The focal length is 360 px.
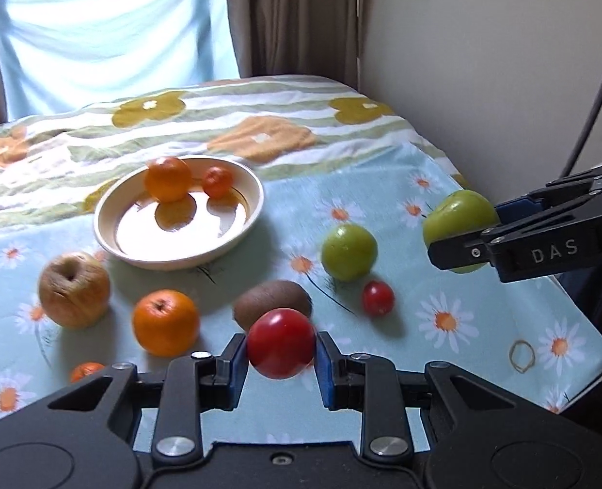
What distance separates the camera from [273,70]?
1488mm

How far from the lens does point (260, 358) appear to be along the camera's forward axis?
137mm

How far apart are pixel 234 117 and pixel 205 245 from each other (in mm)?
790

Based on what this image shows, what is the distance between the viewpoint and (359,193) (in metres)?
0.47

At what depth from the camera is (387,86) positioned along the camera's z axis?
1.33 metres

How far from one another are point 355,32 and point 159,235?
4.598ft

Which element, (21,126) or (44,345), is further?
(21,126)

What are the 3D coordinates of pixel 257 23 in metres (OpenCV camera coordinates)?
(-0.175, -0.960, 1.355)

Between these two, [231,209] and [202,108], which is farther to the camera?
[202,108]

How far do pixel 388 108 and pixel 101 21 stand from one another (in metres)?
1.27

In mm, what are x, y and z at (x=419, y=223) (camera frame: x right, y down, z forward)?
(145, -26, 428)

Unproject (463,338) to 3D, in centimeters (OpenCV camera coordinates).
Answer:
(15.2, 8.6, 30.6)

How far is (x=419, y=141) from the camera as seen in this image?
905mm

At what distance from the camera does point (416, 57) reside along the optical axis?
1113 mm

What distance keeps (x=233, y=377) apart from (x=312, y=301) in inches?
9.07

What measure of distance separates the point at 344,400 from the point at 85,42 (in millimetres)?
1740

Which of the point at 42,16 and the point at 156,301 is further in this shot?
the point at 42,16

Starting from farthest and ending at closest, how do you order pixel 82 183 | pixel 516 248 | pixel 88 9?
pixel 88 9, pixel 82 183, pixel 516 248

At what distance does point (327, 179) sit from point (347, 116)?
67.8cm

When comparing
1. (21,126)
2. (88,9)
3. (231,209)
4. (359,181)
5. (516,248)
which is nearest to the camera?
(516,248)

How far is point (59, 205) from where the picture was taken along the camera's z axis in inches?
29.10

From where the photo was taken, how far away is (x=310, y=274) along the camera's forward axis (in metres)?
0.36

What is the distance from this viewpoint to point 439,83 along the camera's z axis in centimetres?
104.8
